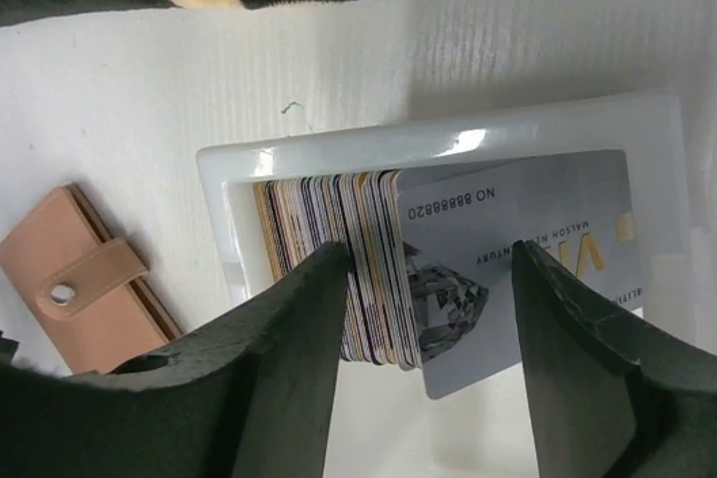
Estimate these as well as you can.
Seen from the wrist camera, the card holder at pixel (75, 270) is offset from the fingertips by 16.3 cm to the left.
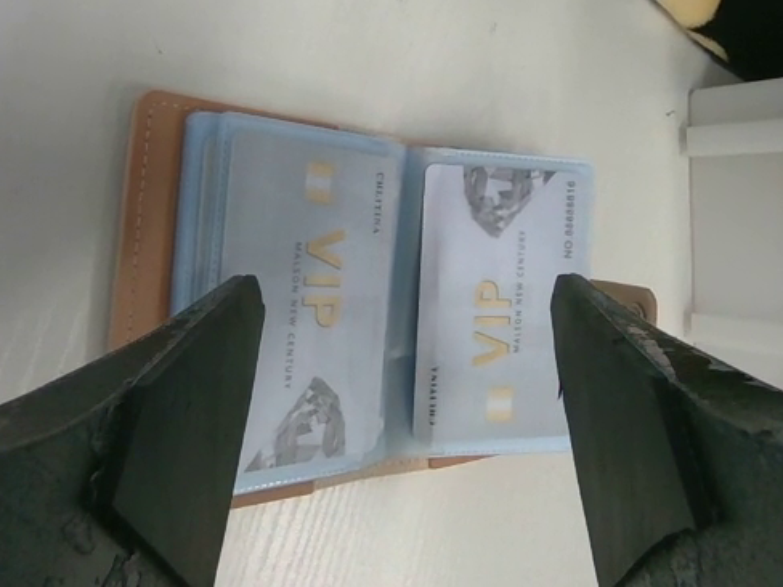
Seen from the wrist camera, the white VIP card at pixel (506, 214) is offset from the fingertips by 3.1 cm to the right.
